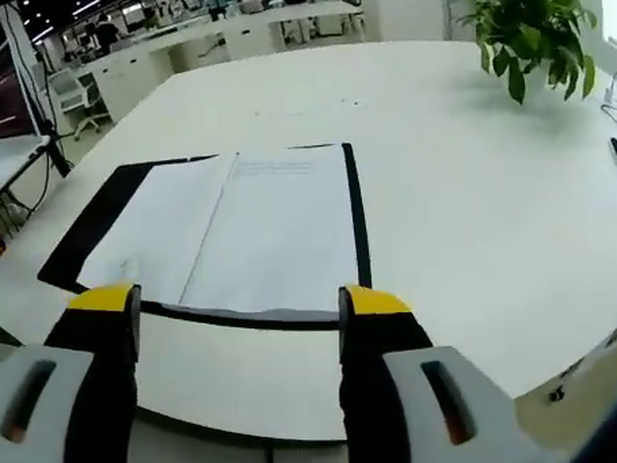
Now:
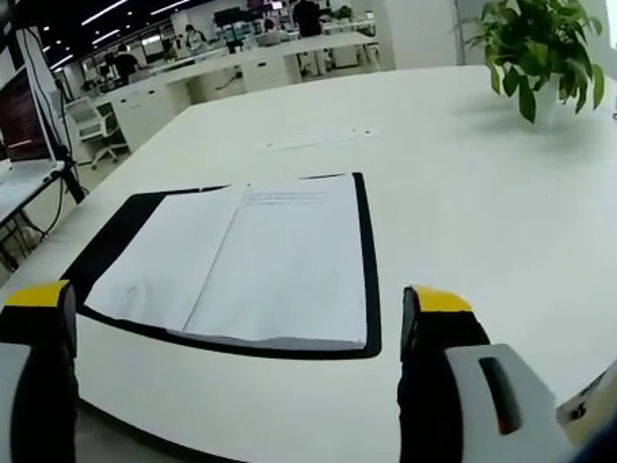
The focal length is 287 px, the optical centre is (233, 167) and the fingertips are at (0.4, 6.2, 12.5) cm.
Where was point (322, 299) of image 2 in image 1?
[315, 271]
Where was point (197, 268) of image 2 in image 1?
[189, 240]
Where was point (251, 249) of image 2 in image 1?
[243, 220]
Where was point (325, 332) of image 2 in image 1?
[320, 303]
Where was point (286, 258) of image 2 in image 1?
[278, 229]
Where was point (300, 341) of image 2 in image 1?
[296, 312]
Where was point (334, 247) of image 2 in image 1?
[325, 218]
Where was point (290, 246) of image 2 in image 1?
[282, 217]
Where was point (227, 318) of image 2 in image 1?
[221, 291]
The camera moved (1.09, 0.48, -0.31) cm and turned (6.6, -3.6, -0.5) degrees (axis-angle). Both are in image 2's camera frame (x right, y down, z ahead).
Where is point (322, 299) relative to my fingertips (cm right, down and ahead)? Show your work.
In image 1: (315, 271)
Lens distortion: too large to triangulate
Estimated depth ≈ 25.9 cm
Right of the camera ≈ 9.0 cm
Down from the camera ≈ 13.3 cm
Offset = (right, down, depth) − fingertips = (9.0, 13.3, 25.9) − (0.4, 6.2, 12.5) = (8.6, 7.1, 13.4) cm
Between the fingers? no
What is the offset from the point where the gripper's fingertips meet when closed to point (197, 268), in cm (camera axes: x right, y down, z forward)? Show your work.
In image 1: (189, 240)
Lens distortion: small
With the camera's turn undone = (189, 240) rotated by (-6.6, 3.6, 0.5) degrees = (205, 275)
Disparity in x = 205 − 197 = 8 px, too small to triangulate
Estimated depth ≈ 35.9 cm
Right of the camera ≈ -4.7 cm
Down from the camera ≈ 13.2 cm
Offset = (right, down, depth) − fingertips = (-4.7, 13.2, 35.9) − (0.4, 6.2, 12.5) = (-5.1, 7.0, 23.4) cm
Between the fingers? no
